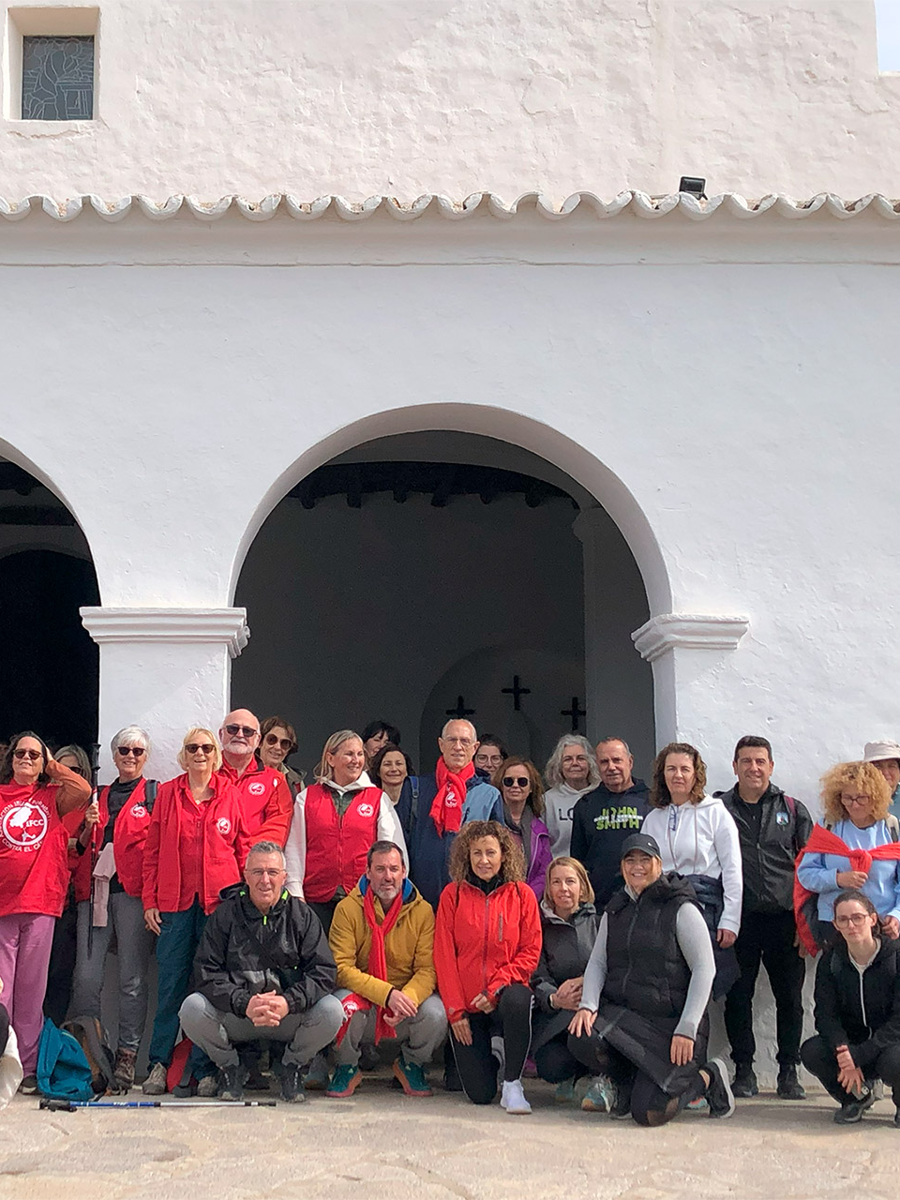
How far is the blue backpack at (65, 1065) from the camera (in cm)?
608.2
